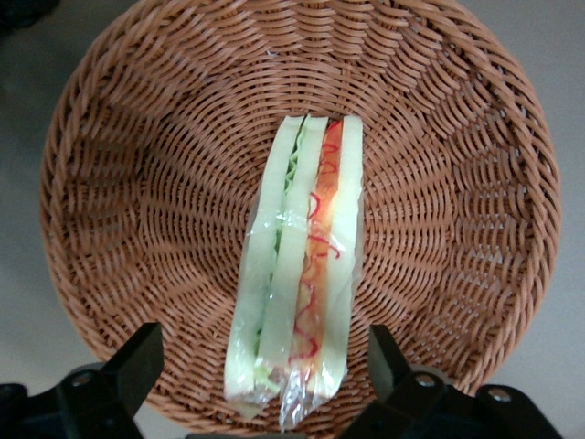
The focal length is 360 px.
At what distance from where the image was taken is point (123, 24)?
0.178 m

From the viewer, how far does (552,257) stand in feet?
0.631

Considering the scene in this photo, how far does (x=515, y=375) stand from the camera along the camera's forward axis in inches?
10.69

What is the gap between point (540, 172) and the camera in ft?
0.610

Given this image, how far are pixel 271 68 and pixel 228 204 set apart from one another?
0.299ft

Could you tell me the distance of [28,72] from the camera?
0.242 m

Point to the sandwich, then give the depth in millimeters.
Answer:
(302, 275), 152 millimeters

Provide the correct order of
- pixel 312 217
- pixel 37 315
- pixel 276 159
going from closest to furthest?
pixel 312 217, pixel 276 159, pixel 37 315

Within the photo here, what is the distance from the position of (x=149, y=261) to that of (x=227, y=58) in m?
0.148

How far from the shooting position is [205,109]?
22.5 centimetres

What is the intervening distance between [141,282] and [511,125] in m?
0.251

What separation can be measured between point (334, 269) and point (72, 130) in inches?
6.30

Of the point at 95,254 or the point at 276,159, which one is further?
the point at 95,254

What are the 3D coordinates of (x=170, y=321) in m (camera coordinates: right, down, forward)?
(-0.091, 0.071, 0.259)

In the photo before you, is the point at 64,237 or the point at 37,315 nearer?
the point at 64,237

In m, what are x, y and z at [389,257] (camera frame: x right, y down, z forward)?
(0.064, 0.022, 0.240)

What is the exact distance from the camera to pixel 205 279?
255 mm

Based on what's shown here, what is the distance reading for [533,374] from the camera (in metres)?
0.271
